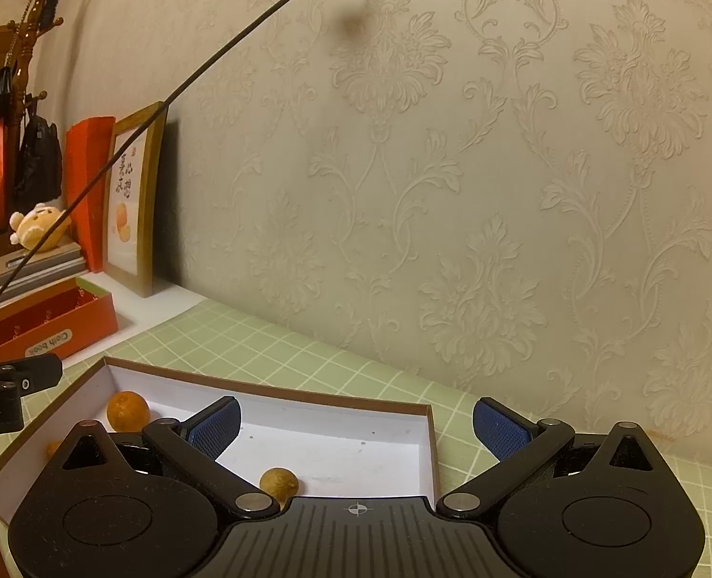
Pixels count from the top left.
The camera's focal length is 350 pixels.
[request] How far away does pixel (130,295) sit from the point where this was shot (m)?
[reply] 0.561 metres.
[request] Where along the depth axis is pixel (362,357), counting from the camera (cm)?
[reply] 41.4 centimetres.
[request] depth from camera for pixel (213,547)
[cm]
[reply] 4.1 centimetres.
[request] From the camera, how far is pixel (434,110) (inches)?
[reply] 12.5 inches.
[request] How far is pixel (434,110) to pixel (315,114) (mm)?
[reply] 148 millimetres.
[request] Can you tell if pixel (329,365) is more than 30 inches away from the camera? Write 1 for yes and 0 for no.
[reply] 0
